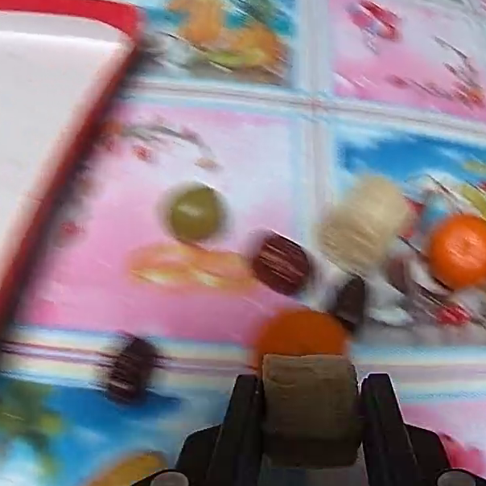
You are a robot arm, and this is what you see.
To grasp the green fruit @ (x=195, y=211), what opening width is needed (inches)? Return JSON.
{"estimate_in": 1.0}
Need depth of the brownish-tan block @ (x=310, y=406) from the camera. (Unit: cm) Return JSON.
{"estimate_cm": 11.7}
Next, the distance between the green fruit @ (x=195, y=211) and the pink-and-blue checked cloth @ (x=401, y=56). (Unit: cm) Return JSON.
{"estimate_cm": 19.7}
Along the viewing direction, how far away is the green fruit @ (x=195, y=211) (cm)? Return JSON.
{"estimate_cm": 19.8}
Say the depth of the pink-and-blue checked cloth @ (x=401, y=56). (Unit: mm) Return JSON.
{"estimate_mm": 313}
